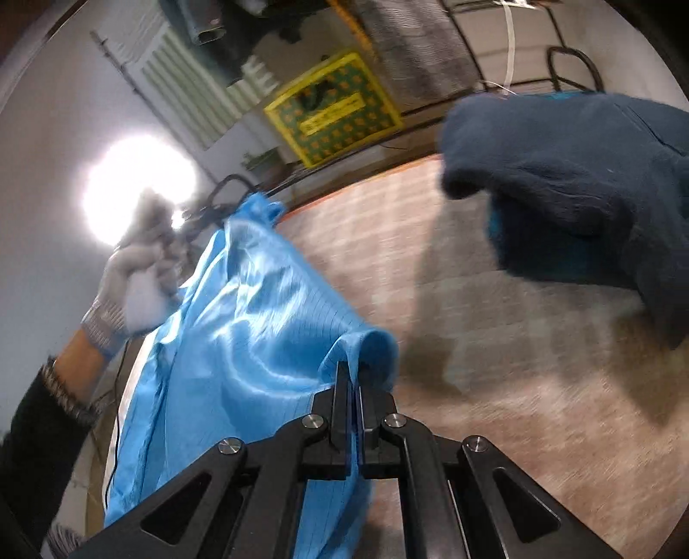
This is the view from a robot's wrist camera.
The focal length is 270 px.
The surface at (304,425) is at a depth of 0.08 m.
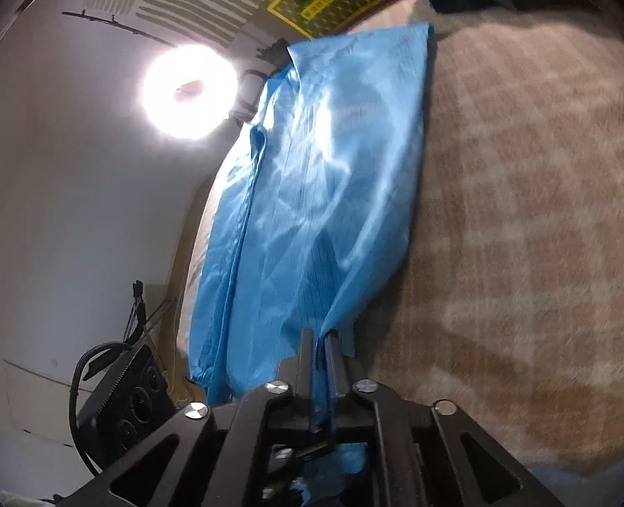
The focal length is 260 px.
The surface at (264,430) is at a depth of 0.06 m.
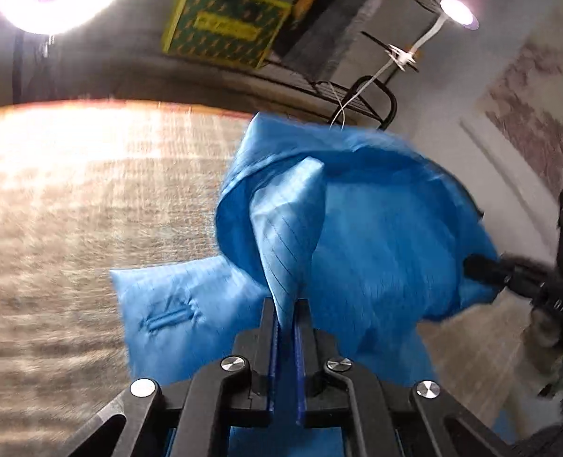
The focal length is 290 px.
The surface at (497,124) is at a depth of 1.07 m.
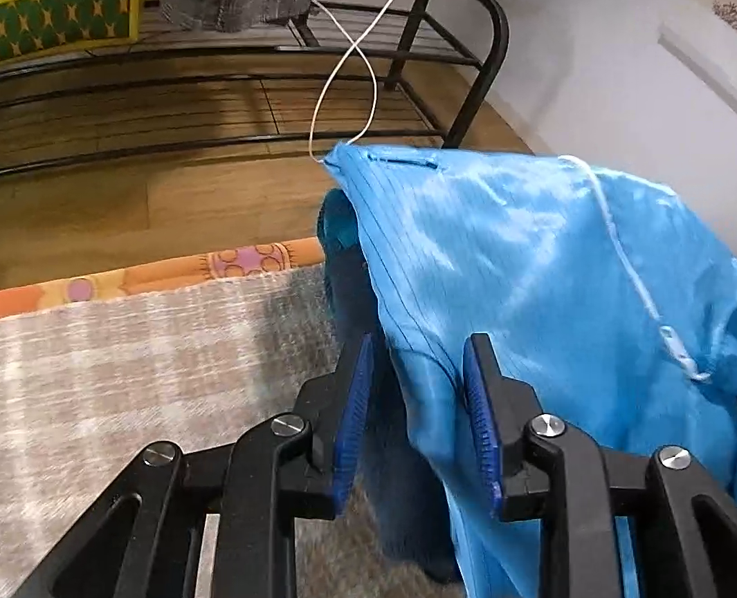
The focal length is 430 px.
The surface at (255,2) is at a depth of 0.44 m.
